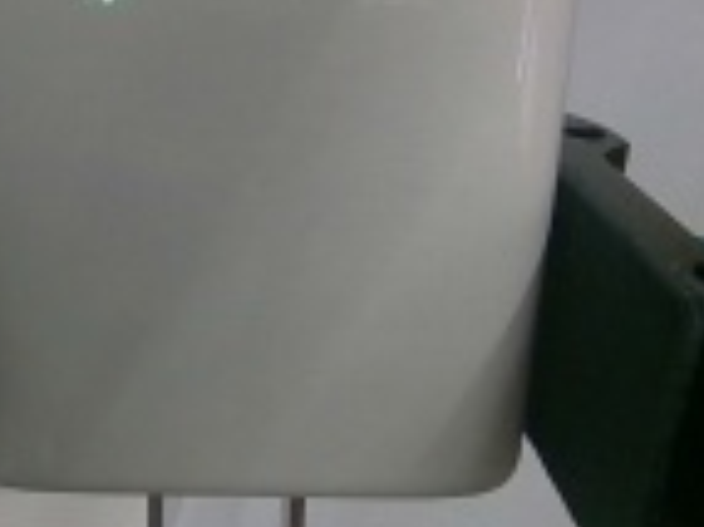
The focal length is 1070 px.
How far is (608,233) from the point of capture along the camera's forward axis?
8.8 cm

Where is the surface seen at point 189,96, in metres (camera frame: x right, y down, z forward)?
(-0.012, -0.013, 0.080)

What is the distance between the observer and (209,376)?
0.089 meters

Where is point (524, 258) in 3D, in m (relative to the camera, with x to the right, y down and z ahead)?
(0.013, -0.001, 0.091)

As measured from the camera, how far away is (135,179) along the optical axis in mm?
82

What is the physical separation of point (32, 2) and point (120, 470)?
40mm

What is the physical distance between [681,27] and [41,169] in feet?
0.962

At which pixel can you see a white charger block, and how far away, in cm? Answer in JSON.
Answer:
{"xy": [243, 224], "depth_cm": 8.5}

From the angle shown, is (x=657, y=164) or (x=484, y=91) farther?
(x=657, y=164)

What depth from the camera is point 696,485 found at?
0.278ft

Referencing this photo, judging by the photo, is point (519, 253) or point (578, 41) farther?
point (578, 41)

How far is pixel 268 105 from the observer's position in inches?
3.22

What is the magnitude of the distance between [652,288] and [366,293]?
2.1 centimetres

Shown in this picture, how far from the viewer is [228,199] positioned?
0.084 meters

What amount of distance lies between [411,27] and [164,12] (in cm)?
1.8

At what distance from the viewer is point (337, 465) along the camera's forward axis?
0.094 metres

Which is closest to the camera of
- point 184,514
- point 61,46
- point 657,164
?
point 61,46

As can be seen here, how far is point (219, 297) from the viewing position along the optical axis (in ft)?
0.285
